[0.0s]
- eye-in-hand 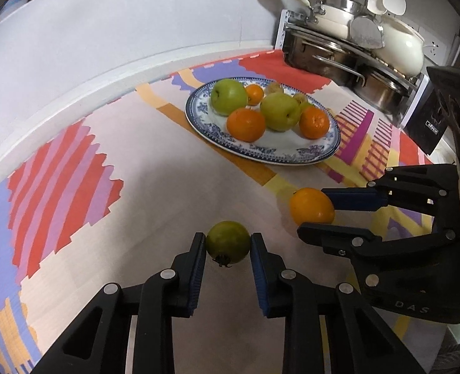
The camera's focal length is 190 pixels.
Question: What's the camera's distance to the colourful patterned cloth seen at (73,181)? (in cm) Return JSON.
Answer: {"answer_cm": 16.7}

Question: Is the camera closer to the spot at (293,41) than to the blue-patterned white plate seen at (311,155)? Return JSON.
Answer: {"answer": false}

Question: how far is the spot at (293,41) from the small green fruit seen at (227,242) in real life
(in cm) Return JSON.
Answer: {"answer_cm": 52.3}

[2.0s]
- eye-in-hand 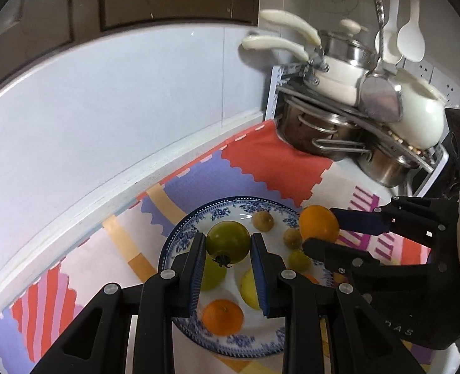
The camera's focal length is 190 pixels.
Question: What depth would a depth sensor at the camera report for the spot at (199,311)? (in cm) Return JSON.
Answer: {"answer_cm": 18.0}

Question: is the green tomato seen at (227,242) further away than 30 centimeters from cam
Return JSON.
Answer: {"answer": false}

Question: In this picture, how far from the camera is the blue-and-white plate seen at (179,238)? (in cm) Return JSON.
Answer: {"answer_cm": 23.8}

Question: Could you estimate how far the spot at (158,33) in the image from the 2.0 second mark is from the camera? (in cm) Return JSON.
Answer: {"answer_cm": 17.2}

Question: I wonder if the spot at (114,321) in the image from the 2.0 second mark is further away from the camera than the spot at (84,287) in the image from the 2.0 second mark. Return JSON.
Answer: {"answer": false}

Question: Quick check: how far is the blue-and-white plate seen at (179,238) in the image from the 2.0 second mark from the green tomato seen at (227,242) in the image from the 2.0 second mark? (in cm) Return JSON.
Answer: {"answer_cm": 14.8}

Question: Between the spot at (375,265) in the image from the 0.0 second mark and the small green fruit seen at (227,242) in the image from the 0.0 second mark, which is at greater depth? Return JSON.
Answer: {"answer": "small green fruit seen at (227,242) in the image from the 0.0 second mark"}

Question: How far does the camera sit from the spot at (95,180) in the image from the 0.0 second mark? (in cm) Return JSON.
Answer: {"answer_cm": 17.0}

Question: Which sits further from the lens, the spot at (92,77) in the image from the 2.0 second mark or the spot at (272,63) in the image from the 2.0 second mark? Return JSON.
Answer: {"answer": "spot at (272,63) in the image from the 2.0 second mark"}

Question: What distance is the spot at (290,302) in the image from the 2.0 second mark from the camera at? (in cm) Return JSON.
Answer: {"answer_cm": 6.4}

